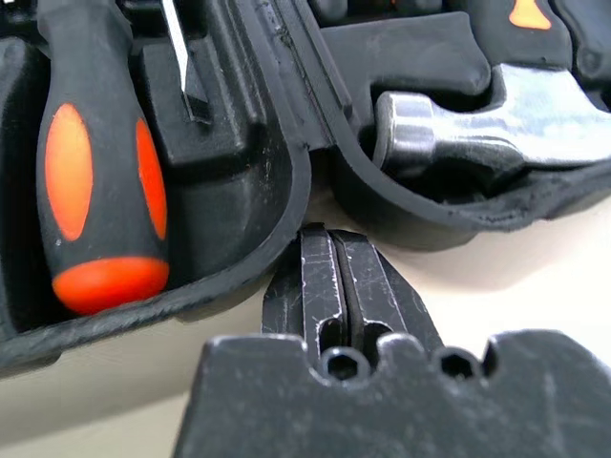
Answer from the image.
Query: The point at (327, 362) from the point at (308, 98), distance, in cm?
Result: 7.2
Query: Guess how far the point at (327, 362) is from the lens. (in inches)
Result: 2.1
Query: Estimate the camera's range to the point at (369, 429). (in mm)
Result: 42
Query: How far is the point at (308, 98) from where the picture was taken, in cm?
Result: 10.1
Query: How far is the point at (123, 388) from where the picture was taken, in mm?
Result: 95
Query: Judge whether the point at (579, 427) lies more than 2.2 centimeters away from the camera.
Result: Yes
